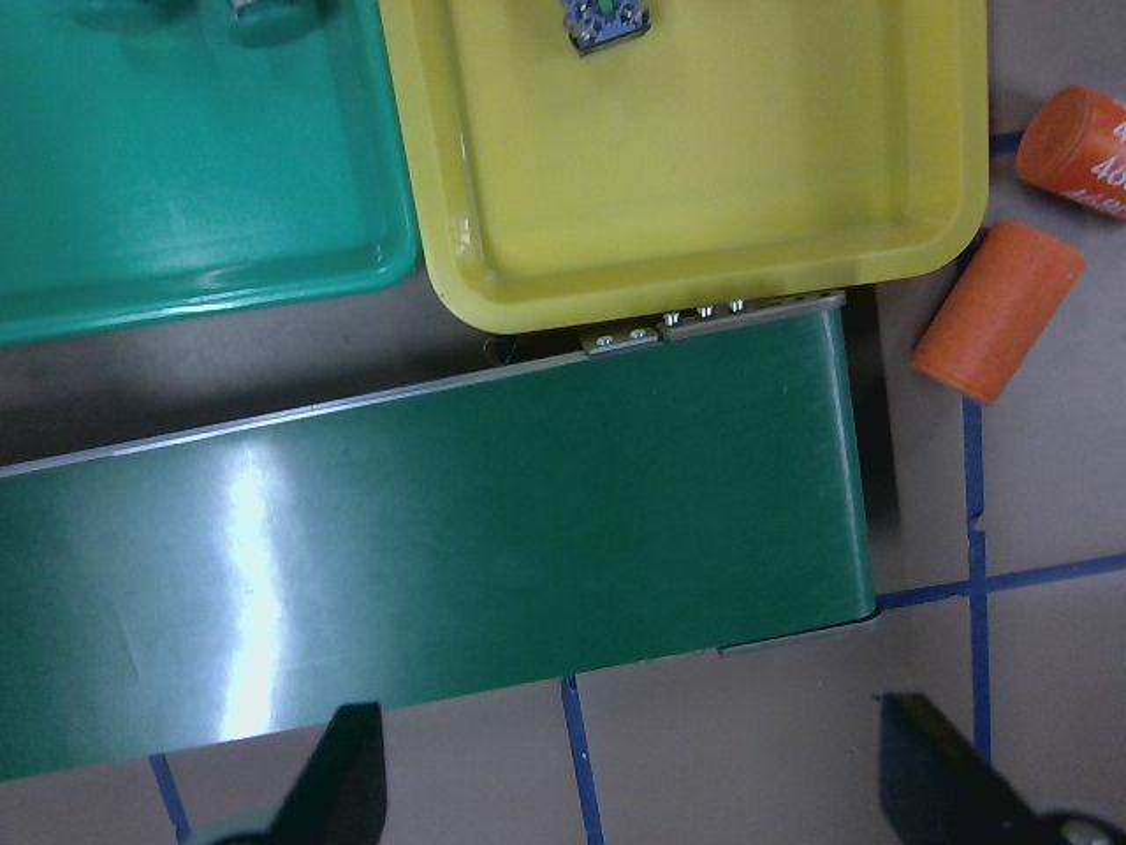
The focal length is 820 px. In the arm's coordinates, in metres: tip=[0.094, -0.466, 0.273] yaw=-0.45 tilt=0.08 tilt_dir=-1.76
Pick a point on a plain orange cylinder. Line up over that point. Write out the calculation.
Plain orange cylinder: pixel (1023, 271)
Going straight down, the gripper lands at: (584, 464)
Gap right in the image ≈ 0.214 m
Gap up in the image ≈ 0.080 m
Image right, in the arm's axes = (cos(yaw), sin(yaw)) = (cos(-0.45), sin(-0.45)) = (0.900, -0.435)
Image up, in the arm's axes = (-sin(yaw), cos(yaw)) = (0.435, 0.900)
Move = gap right × image right + gap up × image up = 0.214 × (0.900, -0.435) + 0.080 × (0.435, 0.900) = (0.227, -0.021) m
Target = tip + move = (0.094, -0.466) + (0.227, -0.021) = (0.321, -0.487) m
Length of the move = √(0.227² + (-0.021)²) = 0.228 m
Already lined up (within 0.02 m)? 0.228 ≥ 0.02, so no
